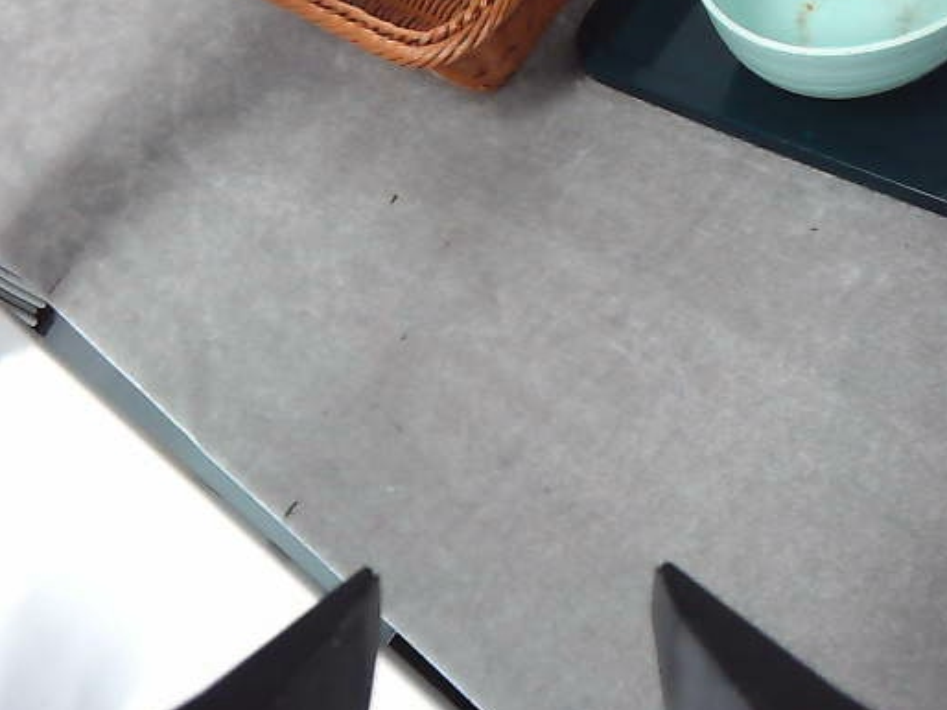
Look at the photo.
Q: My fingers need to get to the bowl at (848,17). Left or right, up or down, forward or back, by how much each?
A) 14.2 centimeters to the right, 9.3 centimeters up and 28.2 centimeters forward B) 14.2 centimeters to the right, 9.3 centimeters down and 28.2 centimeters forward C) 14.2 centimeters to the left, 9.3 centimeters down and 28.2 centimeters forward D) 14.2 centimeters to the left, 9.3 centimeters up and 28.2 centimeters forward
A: A) 14.2 centimeters to the right, 9.3 centimeters up and 28.2 centimeters forward
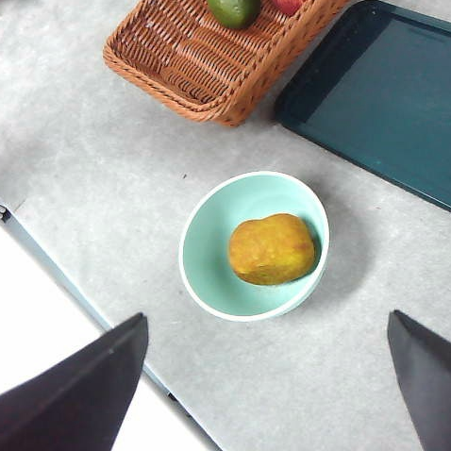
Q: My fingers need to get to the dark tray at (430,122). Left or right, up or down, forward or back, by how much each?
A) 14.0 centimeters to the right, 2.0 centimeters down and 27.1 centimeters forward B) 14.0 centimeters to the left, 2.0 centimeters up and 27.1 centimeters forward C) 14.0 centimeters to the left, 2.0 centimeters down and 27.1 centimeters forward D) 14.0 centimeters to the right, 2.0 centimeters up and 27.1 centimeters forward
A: D) 14.0 centimeters to the right, 2.0 centimeters up and 27.1 centimeters forward
